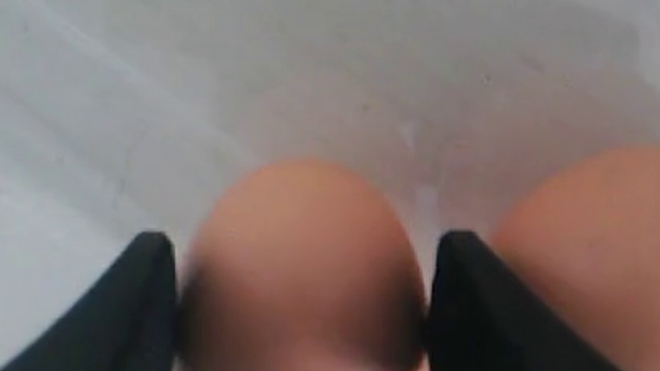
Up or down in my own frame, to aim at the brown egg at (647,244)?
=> Up
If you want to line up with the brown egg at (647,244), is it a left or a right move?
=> Right
